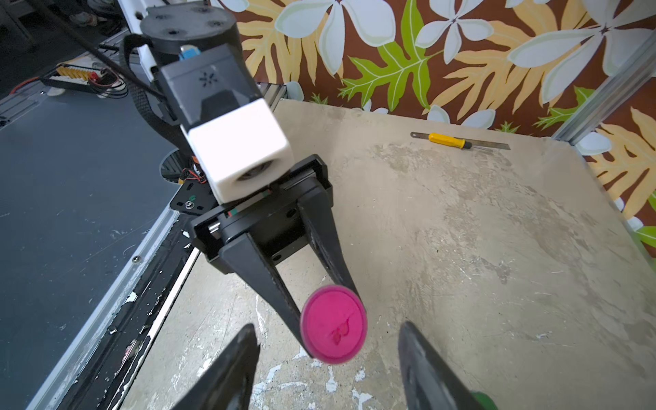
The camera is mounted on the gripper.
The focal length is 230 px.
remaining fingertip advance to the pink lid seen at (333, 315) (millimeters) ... 16
